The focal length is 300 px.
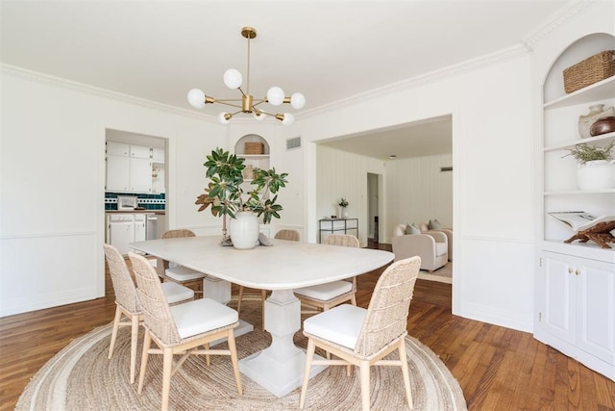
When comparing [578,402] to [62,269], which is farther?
[62,269]

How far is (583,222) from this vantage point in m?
2.12

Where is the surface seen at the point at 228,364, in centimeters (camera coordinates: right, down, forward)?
(-54, 108, 201)

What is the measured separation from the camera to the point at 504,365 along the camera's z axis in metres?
2.00

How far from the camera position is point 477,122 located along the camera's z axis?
2809 mm

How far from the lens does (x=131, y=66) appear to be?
291 centimetres

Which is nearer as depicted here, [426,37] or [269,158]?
[426,37]

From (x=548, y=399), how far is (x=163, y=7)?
3396 millimetres

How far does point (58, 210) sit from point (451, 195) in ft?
25.8

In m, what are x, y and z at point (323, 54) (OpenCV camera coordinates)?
(0.14, -1.37, 2.67)

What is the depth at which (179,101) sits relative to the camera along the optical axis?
3.90m

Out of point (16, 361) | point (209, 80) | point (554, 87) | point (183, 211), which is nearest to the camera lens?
point (16, 361)

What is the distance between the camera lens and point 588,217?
7.14 feet

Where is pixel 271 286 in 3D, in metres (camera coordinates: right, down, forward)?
(-0.15, 0.33, 1.21)

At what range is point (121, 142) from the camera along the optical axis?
613cm

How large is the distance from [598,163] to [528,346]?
1426 millimetres

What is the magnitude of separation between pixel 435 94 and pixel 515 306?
215 cm

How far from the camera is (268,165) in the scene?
188 inches

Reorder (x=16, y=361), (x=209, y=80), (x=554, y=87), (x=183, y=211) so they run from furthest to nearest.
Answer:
1. (x=183, y=211)
2. (x=209, y=80)
3. (x=554, y=87)
4. (x=16, y=361)

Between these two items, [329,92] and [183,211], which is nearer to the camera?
[329,92]

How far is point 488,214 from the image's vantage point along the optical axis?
275 centimetres

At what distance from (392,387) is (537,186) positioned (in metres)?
1.96

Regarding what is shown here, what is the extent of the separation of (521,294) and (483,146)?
1351mm
